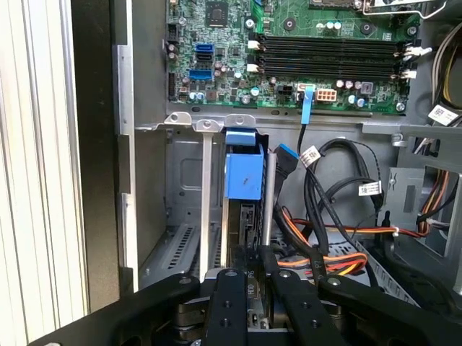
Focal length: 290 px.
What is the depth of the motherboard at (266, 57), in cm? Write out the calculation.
Physical size ≈ 23.0 cm
Edge pixels: (167, 57), (405, 57)
Size in pixels = 405 − 167 = 238 px
Depth = focal length × physical size ÷ size in pixels = 290 × 23.0 ÷ 238 = 28.0 cm
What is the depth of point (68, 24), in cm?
30.0
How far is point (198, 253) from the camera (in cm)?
25.6
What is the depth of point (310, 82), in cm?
28.5
